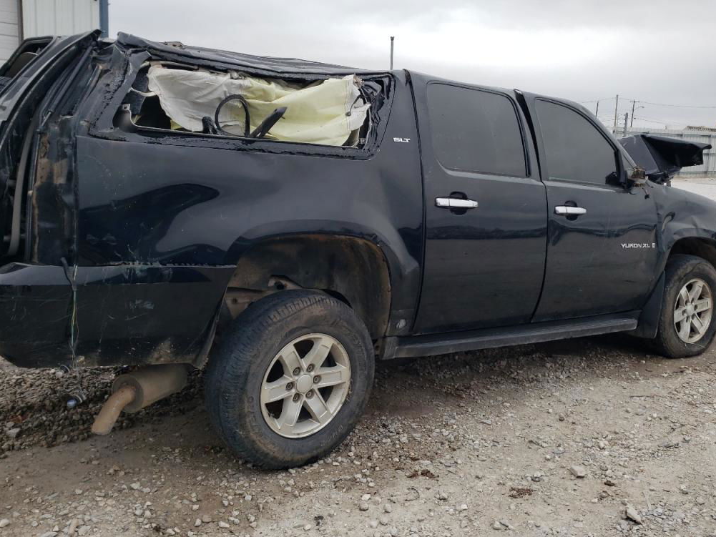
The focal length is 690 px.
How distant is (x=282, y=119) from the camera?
320 cm

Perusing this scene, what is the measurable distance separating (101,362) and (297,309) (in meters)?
0.85

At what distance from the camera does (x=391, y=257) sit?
3.38 meters

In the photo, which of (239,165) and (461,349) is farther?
(461,349)

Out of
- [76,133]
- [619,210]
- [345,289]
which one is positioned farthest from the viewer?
[619,210]

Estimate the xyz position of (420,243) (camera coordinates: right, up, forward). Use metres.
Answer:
(0.31, 0.13, 3.49)

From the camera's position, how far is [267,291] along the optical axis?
3.31m

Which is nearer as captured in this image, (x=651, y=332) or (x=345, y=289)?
(x=345, y=289)

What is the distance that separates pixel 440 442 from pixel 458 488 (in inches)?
18.1

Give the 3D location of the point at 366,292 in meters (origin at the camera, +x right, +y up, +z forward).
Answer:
(0.04, -0.12, 3.55)

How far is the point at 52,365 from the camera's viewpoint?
8.73 ft

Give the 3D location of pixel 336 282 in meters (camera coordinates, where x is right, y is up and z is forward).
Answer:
(-0.11, -0.07, 3.46)

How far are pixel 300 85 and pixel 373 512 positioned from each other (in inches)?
79.8

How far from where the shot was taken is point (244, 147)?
296cm

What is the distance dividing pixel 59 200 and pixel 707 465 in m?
3.18

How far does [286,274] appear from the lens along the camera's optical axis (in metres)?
3.31

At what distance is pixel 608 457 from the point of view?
11.3 feet

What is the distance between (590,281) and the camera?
4.35 metres

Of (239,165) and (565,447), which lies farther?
(565,447)

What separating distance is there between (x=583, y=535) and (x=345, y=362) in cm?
125

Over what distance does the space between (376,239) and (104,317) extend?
129 centimetres

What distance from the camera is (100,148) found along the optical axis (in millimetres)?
2598

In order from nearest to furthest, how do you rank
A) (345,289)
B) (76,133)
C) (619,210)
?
(76,133) < (345,289) < (619,210)
